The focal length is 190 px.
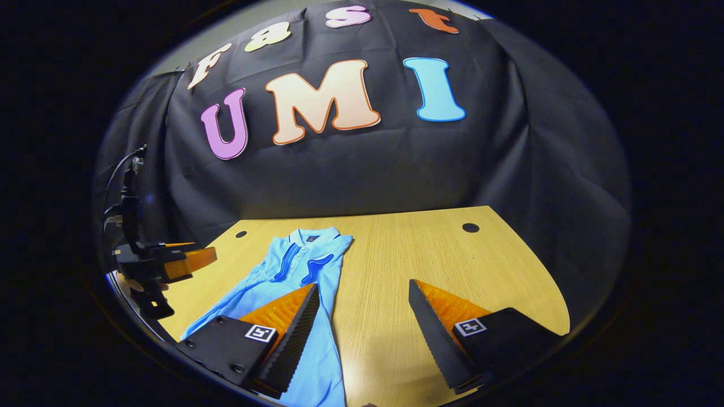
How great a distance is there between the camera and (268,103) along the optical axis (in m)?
0.47

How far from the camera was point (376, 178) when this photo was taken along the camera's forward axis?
585mm

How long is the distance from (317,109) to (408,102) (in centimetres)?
28.6

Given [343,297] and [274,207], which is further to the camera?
[274,207]

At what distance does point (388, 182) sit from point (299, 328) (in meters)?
0.55

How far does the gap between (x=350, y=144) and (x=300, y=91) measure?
28.4cm

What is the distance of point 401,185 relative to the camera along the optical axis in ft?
1.92

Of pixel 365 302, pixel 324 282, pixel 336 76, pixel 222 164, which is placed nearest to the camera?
pixel 365 302

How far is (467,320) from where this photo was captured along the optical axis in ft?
0.24

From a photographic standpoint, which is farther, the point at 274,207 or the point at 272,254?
the point at 274,207

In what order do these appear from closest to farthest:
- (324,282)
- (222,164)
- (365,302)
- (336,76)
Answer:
(365,302) < (324,282) < (336,76) < (222,164)

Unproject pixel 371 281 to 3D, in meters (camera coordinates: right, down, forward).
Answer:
(0.020, 0.176, 0.358)

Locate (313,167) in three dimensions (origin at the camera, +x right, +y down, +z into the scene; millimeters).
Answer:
(-166, -159, 585)

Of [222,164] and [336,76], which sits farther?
[222,164]

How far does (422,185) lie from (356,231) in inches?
10.95

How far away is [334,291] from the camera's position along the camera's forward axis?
1.099 feet

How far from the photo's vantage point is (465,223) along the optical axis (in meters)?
0.49

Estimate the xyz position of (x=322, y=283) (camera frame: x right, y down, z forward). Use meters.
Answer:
(-0.089, 0.187, 0.359)

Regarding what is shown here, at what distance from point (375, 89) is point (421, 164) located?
0.32 m

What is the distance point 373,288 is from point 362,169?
0.41 meters

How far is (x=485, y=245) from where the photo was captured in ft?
1.24

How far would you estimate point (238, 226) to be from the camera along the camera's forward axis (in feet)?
2.23

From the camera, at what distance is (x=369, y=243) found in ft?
1.60
